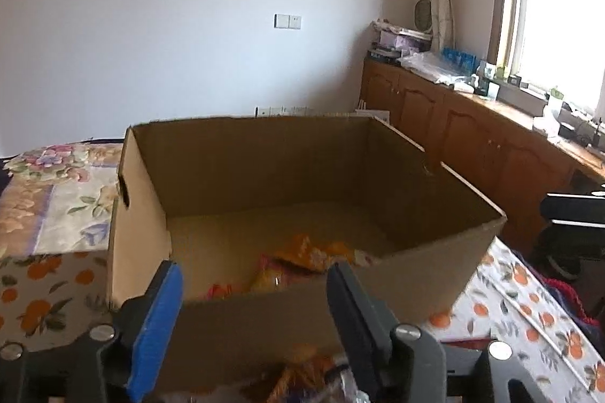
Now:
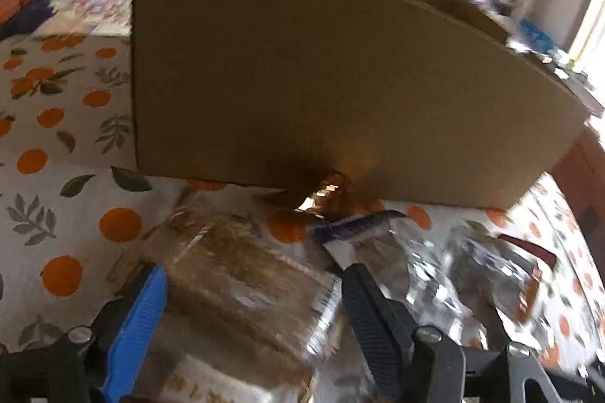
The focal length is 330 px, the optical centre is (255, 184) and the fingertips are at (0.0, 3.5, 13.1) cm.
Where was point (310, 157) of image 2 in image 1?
[272, 356]
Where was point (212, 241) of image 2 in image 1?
out of view
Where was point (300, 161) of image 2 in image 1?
[263, 365]
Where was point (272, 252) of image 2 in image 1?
out of view
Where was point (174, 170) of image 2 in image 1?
[178, 389]
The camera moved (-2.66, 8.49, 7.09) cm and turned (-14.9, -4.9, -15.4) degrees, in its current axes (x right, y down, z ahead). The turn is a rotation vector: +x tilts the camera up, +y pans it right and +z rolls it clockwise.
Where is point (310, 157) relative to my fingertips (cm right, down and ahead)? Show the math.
In image 1: (272, 356)
Lens distortion: too large to triangulate
Depth by eye ~ 17.0 cm
Right of the camera = (x - centre x) * depth / focal length = (310 - 255) * 17.0 / 330 = 2.8 cm
Down from the camera = (y - centre y) * depth / focal length = (157 - 184) * 17.0 / 330 = -1.4 cm
Offset = (right, down, depth) - fingertips = (2.8, -1.4, 17.0) - (0.0, 3.5, 13.1) = (2.8, -4.9, 3.9) cm
Would the fingertips close on that exact spot? no
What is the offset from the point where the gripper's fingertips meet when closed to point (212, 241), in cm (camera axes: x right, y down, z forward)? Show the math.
In image 1: out of view, so can't triangulate
Depth by eye ~ 13.6 cm
Right of the camera = (x - centre x) * depth / focal length = (212 - 255) * 13.6 / 330 = -1.8 cm
Down from the camera = (y - centre y) * depth / focal length = (241 - 184) * 13.6 / 330 = 2.3 cm
Offset = (right, down, depth) - fingertips = (-1.8, 2.3, 13.6) - (0.0, 3.5, 13.1) = (-1.8, -1.2, 0.5) cm
Would the fingertips close on that exact spot? maybe
